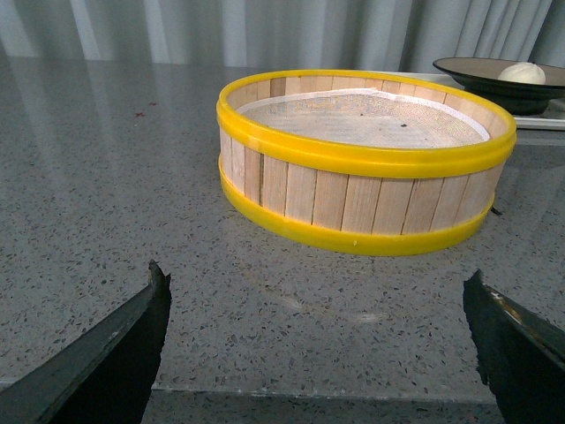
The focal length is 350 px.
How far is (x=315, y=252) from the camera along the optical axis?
214mm

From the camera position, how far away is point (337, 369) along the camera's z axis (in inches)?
5.78

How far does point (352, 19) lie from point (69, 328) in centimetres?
73.8

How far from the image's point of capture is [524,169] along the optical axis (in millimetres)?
341

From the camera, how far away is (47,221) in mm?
230

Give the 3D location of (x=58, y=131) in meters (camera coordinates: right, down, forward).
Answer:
(-0.239, -0.092, 0.374)

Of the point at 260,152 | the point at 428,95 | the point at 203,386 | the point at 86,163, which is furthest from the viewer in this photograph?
the point at 428,95

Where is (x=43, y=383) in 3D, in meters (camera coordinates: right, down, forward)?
(-0.042, 0.029, 0.061)

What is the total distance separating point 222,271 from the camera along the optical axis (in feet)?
0.642

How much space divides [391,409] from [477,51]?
0.762 metres

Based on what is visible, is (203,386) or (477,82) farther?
(477,82)

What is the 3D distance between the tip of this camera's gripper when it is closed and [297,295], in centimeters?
8.3

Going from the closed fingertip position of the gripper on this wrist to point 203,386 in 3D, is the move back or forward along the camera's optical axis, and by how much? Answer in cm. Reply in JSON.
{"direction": "forward", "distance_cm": 3.7}

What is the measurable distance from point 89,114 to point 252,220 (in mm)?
313

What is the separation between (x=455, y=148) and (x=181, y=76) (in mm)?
583

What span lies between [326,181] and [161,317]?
0.409 feet

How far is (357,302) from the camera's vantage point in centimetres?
18.0

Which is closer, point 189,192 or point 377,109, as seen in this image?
point 189,192

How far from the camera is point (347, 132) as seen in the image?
0.322 metres

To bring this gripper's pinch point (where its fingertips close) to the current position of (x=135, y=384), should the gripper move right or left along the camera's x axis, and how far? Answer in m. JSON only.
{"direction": "left", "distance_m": 0.043}

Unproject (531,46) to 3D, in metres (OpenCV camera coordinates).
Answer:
(0.488, -0.335, 0.685)

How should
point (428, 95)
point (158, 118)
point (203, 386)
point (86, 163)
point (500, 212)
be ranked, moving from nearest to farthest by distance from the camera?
point (203, 386) < point (500, 212) < point (86, 163) < point (428, 95) < point (158, 118)

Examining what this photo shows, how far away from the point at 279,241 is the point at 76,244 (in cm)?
12.3

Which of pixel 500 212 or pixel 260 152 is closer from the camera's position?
pixel 260 152

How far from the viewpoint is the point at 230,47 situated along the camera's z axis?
2.345 ft

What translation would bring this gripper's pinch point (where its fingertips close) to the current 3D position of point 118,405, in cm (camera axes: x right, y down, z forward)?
(-4.4, 1.9, -2.7)

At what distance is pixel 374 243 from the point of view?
206 mm
